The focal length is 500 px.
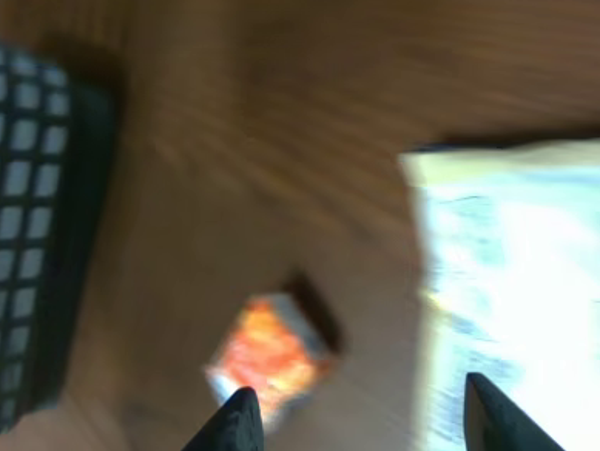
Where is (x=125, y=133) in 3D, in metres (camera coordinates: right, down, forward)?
(-0.146, -0.077, 0.441)

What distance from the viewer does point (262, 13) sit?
330 millimetres

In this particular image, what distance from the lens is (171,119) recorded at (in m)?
0.40

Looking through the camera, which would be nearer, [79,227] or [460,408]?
[460,408]

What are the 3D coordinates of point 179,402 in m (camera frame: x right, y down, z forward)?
(-0.088, 0.131, 0.377)

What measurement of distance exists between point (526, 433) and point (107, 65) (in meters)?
0.48

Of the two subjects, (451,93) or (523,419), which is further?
(451,93)

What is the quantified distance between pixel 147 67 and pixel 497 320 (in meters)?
0.35

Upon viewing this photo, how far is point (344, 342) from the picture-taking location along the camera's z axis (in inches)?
10.82

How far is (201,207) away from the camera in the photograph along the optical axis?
36.7cm

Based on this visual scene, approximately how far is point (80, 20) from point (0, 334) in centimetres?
29.8

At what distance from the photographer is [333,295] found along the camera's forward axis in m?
0.28

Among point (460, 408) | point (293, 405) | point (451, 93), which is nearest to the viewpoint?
point (460, 408)

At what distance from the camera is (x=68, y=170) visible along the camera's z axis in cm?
42.8

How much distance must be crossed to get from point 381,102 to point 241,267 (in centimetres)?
14.2

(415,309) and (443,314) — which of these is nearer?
(443,314)

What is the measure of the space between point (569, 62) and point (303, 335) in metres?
0.18

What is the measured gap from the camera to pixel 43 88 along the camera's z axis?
1.316 ft

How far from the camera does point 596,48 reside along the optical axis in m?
0.19

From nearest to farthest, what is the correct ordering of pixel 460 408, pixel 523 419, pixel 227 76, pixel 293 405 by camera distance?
1. pixel 523 419
2. pixel 460 408
3. pixel 293 405
4. pixel 227 76

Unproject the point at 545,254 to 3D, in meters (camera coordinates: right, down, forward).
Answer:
(0.083, 0.010, 0.162)

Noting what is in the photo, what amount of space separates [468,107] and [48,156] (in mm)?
328

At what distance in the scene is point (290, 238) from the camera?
1.003 ft
